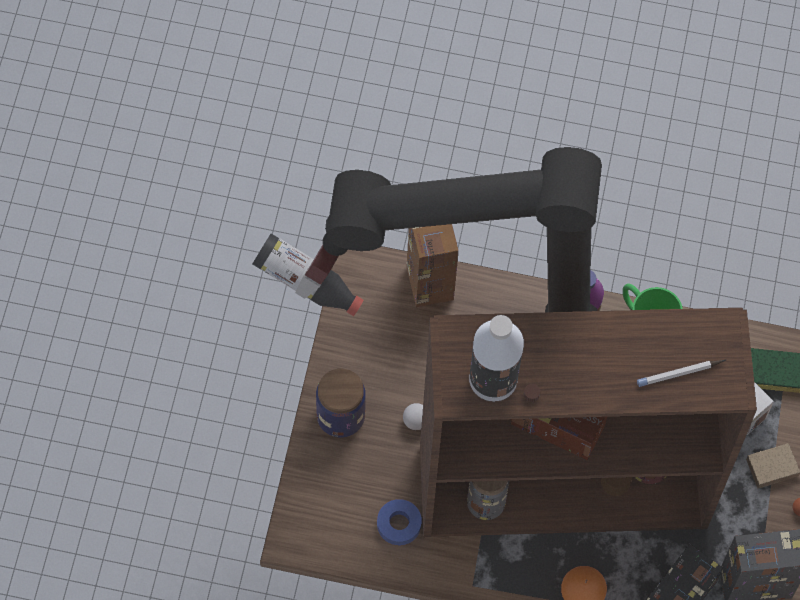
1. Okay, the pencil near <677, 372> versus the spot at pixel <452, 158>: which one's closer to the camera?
Of the pencil near <677, 372> and the spot at pixel <452, 158>, the shallower in depth is the pencil near <677, 372>.
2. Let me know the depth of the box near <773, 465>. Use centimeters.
From the lens, the box near <773, 465> is about 398 centimeters away.
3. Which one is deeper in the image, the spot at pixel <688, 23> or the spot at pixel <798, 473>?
Out of the spot at pixel <798, 473> and the spot at pixel <688, 23>, the one further from the camera is the spot at pixel <688, 23>.
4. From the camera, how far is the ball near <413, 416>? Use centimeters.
Looking through the camera, the ball near <413, 416> is about 398 centimeters away.
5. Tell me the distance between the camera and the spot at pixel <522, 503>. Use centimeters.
The spot at pixel <522, 503> sits 395 centimeters from the camera.
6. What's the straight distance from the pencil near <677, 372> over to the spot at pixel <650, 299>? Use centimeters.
The distance from the pencil near <677, 372> to the spot at pixel <650, 299> is 57 centimeters.
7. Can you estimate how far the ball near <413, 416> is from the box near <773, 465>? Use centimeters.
The straight-line distance between the box near <773, 465> and the ball near <413, 416> is 58 centimeters.
